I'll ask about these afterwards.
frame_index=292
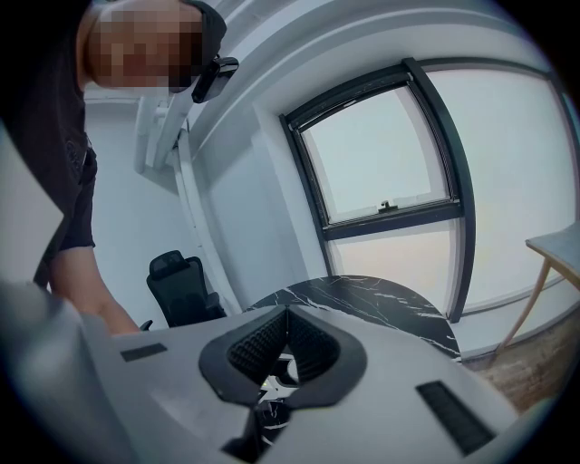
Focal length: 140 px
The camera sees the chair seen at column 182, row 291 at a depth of 0.890m.
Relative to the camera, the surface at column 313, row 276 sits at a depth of 0.773m.
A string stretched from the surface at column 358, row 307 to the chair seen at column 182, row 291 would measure 1.223m.
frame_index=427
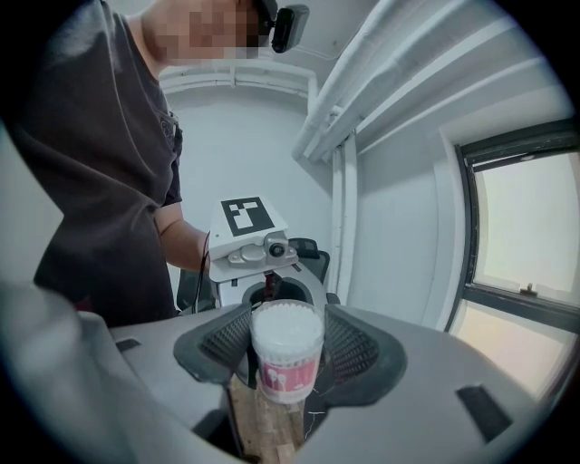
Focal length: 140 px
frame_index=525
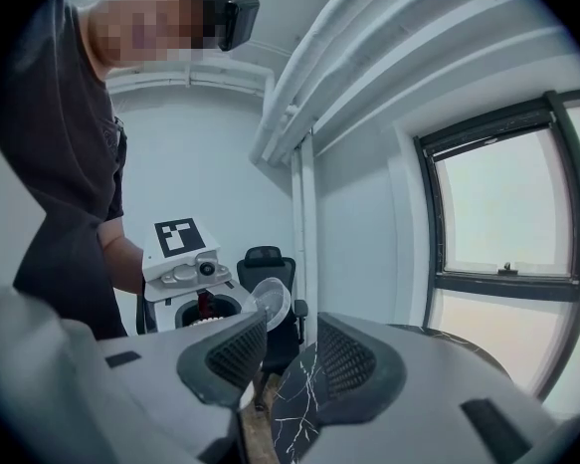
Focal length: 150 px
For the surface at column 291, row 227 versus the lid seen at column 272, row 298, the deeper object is the surface at column 291, row 227.
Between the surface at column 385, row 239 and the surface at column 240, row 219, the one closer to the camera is the surface at column 385, row 239.
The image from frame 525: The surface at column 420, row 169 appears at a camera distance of 0.694m.
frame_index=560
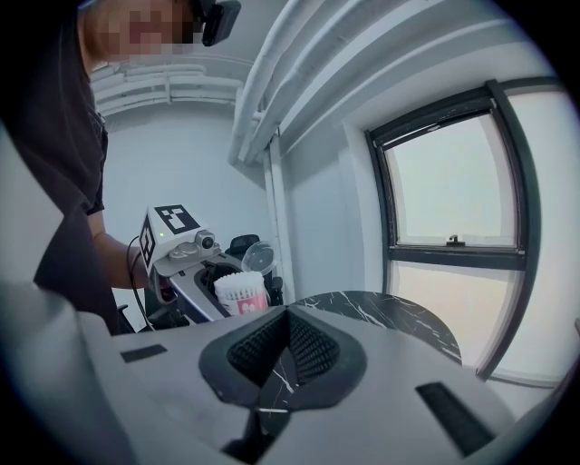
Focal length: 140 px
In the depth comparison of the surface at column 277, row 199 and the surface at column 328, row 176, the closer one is the surface at column 328, row 176.
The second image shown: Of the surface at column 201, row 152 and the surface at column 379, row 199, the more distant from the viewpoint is the surface at column 201, row 152.
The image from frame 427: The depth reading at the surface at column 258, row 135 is 1.231m.
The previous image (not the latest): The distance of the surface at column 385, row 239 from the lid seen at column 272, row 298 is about 0.789m.
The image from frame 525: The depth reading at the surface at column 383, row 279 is 0.731m.
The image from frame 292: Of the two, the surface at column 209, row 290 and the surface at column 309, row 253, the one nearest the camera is the surface at column 309, row 253.
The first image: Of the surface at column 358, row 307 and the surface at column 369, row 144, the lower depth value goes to the surface at column 358, row 307.
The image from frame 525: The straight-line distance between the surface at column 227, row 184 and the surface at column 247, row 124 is 0.712m.
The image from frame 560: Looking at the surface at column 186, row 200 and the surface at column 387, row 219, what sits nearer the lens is the surface at column 387, row 219.
